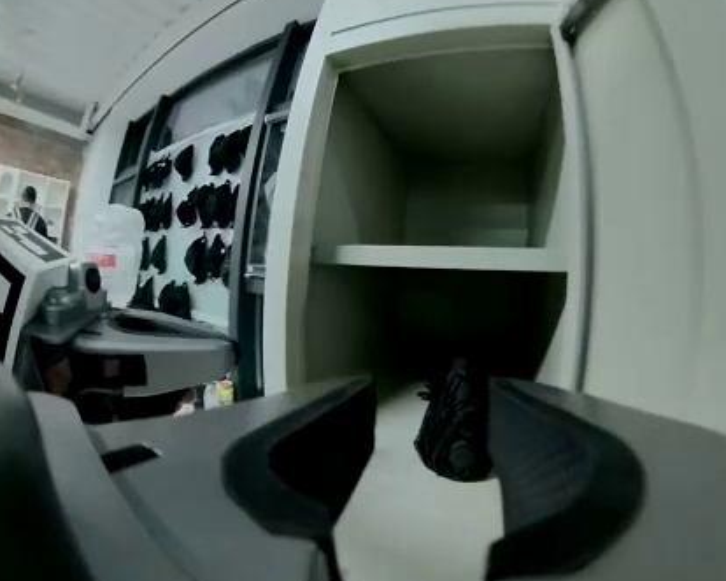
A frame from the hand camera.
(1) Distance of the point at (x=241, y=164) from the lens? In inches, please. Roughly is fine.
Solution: Looking through the camera, the point at (x=241, y=164) is about 56 inches away.
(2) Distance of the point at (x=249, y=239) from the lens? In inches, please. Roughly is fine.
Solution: Looking through the camera, the point at (x=249, y=239) is about 50 inches away.
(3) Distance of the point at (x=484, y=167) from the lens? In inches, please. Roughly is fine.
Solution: Looking through the camera, the point at (x=484, y=167) is about 20 inches away.
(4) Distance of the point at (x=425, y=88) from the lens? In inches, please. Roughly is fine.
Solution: Looking through the camera, the point at (x=425, y=88) is about 11 inches away.
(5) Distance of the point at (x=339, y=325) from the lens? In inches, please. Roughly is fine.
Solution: Looking through the camera, the point at (x=339, y=325) is about 15 inches away.
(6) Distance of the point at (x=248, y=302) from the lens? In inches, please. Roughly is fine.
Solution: Looking through the camera, the point at (x=248, y=302) is about 51 inches away.
